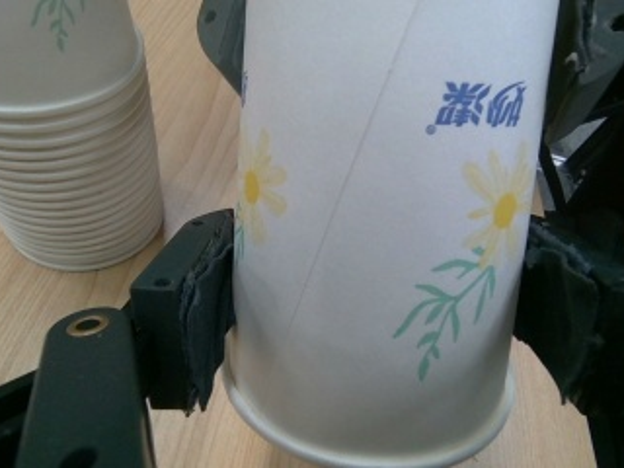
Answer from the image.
Of the spot at pixel (116, 221) and the spot at pixel (305, 143), which sits deeper in the scene? Of the two, the spot at pixel (116, 221) and the spot at pixel (305, 143), the farther is the spot at pixel (116, 221).
The spot at pixel (355, 174) from the spot at pixel (320, 22), distance? Going straight from the spot at pixel (355, 174) to the spot at pixel (320, 22) covers 0.9 inches.
Please tell me the depth of the spot at pixel (311, 219) as seen from the camera. The spot at pixel (311, 219) appears at a camera distance of 2.7 inches.
What is the depth value of the spot at pixel (355, 174)? The spot at pixel (355, 174) appears at a camera distance of 2.6 inches.
